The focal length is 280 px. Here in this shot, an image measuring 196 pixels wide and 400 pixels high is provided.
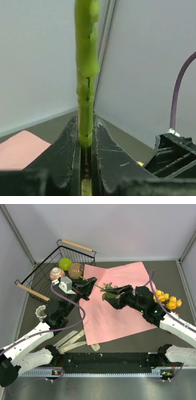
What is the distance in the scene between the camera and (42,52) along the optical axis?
2.602 feet

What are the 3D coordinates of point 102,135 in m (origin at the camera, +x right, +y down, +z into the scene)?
(0.002, 0.015, 0.113)

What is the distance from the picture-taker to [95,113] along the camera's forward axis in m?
1.070

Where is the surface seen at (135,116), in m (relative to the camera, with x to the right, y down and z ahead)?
(0.127, 0.063, 0.948)

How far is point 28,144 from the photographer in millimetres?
749

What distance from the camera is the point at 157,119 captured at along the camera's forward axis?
2.939 ft

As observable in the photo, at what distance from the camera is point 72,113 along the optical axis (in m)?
0.974

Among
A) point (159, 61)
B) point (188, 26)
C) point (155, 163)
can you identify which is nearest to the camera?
point (155, 163)

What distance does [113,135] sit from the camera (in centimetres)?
89.1

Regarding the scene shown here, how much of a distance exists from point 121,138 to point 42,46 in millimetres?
373

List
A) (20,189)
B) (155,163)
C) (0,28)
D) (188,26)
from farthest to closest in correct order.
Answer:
(188,26) → (0,28) → (155,163) → (20,189)

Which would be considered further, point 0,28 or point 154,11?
point 154,11

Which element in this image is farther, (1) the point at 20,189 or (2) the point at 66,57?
(2) the point at 66,57

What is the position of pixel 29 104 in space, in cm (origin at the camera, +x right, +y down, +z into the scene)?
(-20.9, 1.8, 83.6)

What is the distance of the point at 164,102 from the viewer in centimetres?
86.9

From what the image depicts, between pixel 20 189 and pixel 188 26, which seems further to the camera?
pixel 188 26

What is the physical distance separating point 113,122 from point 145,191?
990mm

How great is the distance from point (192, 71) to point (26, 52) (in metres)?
0.467

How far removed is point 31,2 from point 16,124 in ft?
1.175

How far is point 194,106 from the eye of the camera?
80.8 centimetres

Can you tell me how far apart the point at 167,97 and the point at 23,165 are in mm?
465

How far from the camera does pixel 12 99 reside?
776 mm

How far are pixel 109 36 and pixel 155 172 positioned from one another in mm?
753
